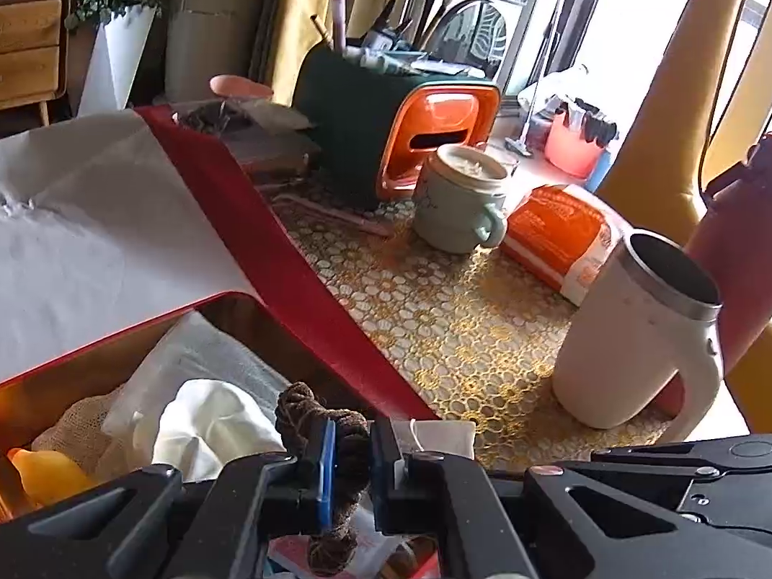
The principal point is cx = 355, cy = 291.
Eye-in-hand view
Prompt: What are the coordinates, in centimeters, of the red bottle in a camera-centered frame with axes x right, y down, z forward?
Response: (29.2, -6.5, 28.7)

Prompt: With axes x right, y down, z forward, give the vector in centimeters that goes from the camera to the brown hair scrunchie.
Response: (-0.5, 6.3, 12.5)

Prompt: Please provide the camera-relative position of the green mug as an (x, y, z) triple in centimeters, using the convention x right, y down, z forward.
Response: (9.1, -8.8, 44.9)

